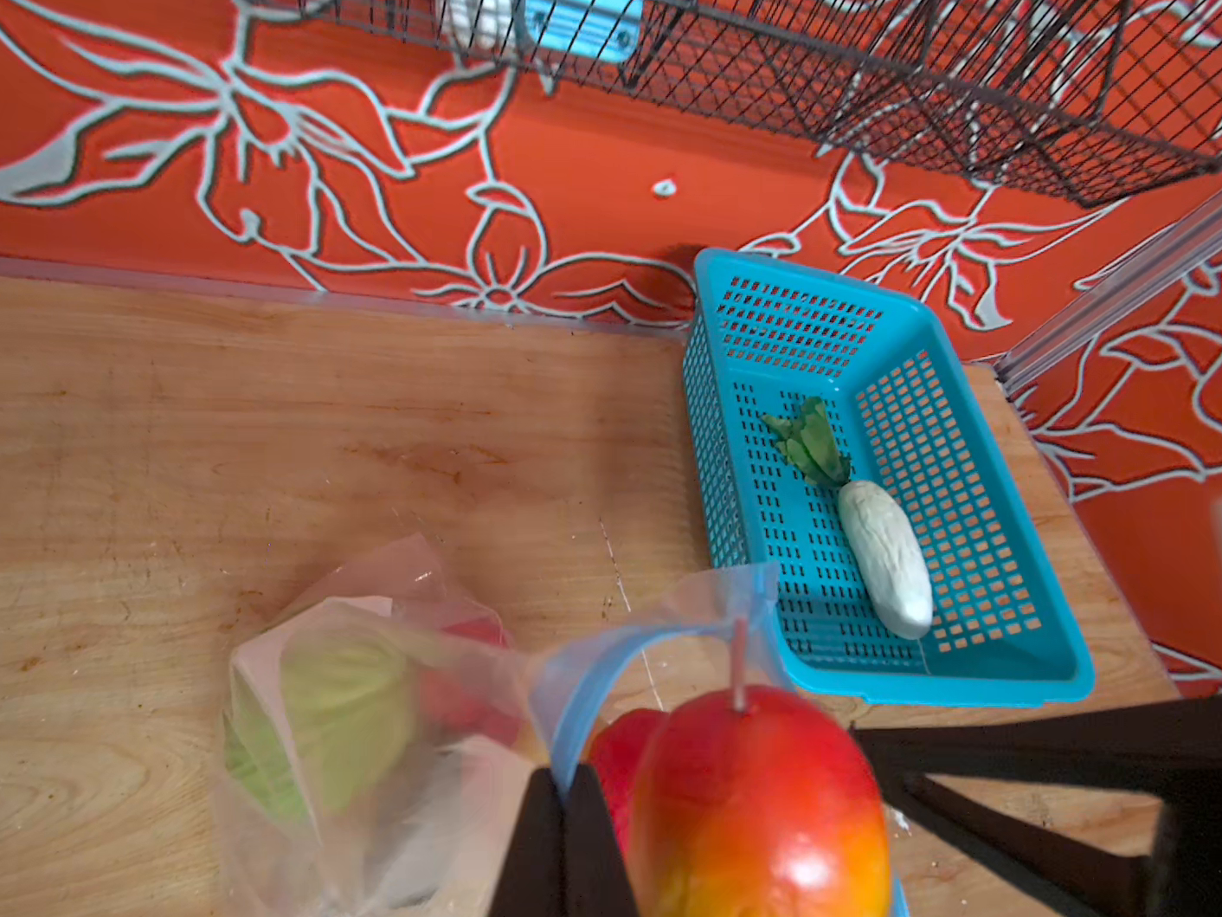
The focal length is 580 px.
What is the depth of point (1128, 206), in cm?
58.6
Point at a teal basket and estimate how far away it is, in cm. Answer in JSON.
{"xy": [800, 334], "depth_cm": 58.2}
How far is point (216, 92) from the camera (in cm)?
38.6
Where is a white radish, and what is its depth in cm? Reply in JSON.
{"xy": [870, 514], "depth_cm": 50.3}
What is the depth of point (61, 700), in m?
0.324
